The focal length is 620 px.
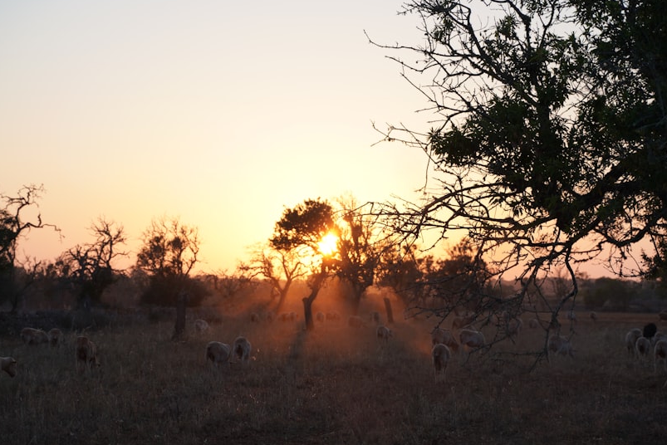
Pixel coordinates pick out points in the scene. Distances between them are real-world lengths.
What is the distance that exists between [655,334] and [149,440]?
2419 cm

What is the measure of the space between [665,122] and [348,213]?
3347 mm

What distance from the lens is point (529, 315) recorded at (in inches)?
1951

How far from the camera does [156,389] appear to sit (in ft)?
51.9

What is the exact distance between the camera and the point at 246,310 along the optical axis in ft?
189

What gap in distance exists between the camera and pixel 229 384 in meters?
16.8

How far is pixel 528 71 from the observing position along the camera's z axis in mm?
7859

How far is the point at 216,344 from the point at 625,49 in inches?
612

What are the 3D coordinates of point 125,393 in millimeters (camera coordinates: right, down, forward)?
(-5066, 4165, 15038)

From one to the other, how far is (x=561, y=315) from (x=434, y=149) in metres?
58.0

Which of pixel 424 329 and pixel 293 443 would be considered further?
pixel 424 329

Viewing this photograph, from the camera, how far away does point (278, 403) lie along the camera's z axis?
14153 mm

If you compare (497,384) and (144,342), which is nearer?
(497,384)

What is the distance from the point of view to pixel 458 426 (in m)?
12.2

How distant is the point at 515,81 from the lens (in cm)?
774

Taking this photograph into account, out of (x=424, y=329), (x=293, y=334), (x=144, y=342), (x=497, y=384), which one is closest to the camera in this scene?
(x=497, y=384)

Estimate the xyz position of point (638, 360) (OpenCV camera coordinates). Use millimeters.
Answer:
(10943, 4971, 22375)

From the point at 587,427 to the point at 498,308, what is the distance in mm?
6365

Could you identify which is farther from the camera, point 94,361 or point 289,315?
point 289,315

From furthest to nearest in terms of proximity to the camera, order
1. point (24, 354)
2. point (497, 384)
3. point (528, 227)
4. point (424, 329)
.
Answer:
1. point (424, 329)
2. point (24, 354)
3. point (497, 384)
4. point (528, 227)

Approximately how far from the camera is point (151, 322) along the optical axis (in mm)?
42188

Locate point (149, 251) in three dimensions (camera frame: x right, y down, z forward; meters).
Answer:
(-15.60, 2.43, 52.35)

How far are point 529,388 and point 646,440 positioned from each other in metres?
5.45
